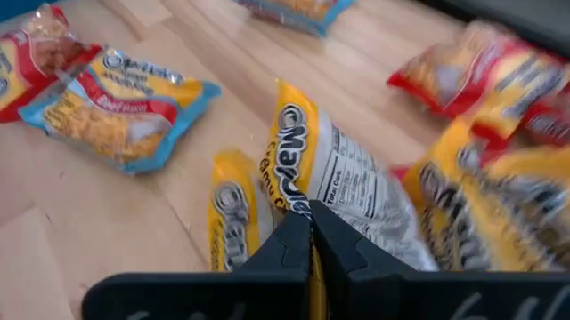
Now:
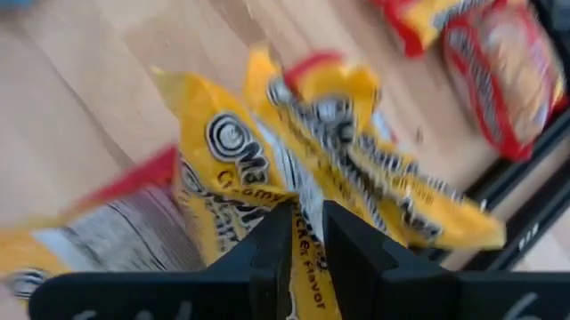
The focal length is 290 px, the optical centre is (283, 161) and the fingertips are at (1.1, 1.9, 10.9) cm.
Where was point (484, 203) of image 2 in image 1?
out of view
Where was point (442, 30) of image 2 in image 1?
[521, 119]
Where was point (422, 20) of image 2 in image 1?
[494, 117]
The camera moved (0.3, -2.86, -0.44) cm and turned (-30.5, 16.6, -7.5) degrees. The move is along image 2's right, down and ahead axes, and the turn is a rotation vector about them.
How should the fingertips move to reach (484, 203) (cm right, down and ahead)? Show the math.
In image 1: out of view, so can't triangulate
Depth by eye ≈ 25.2 cm
Right of the camera ≈ 17.7 cm
Down from the camera ≈ 3.6 cm
Offset = (right, down, depth) - fingertips = (17.7, 3.6, 25.2) - (1.1, 1.9, 10.9) = (16.6, 1.7, 14.3) cm
Is that point where the fingertips would close? no
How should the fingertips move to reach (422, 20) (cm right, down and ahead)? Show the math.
In image 1: (494, 117)
Lens distortion: small
Without the rotation = (494, 117) rotated by (30.5, -16.6, 7.5) degrees = (428, -22)
Disparity in y = -22 - 20 = -42 px
Pixels from centre = -22 - 161 = -183 px
Depth = (focal length × move down - pixels from centre × move ahead) / disparity = (290 × (-2.86) - (-183) × (-0.44)) / (-42) = (-829.4 - 80.52) / (-42) = -909.92 / (-42) = 21.7 cm
Right of the camera ≈ 10.5 cm
Down from the camera ≈ -10.8 cm
Offset = (right, down, depth) - fingertips = (10.5, -10.8, 21.7) - (1.1, 1.9, 10.9) = (9.4, -12.7, 10.8) cm
Is that point where the fingertips would close? no
